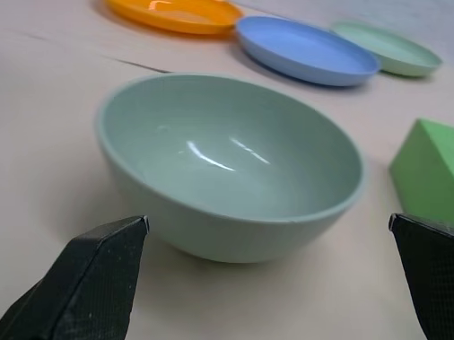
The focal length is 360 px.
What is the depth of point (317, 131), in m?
0.218
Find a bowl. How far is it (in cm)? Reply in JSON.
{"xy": [231, 167], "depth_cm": 23.5}
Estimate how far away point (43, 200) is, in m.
0.190
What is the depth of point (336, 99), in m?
0.394
